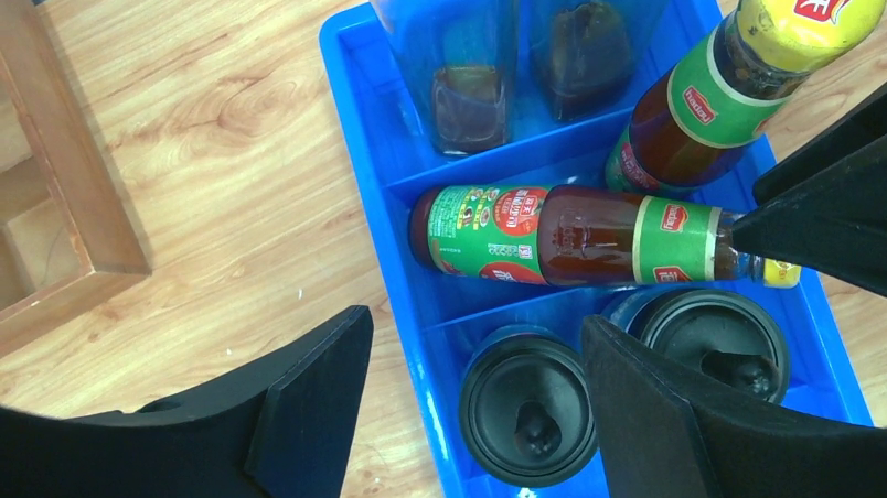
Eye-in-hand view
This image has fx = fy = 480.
Laterally, the yellow cap at (800, 29) lies away from the gripper tips by 8.9cm to the right.
Moving straight along its axis, the tool tip reaches the level of the yellow-capped bottle at (703, 114) after 7.3cm.
The approach-axis offset between the TCP and the yellow cap at (800, 29) is 5.2cm.
Relative to the end effector, the yellow-capped bottle at (703, 114) falls on the right.
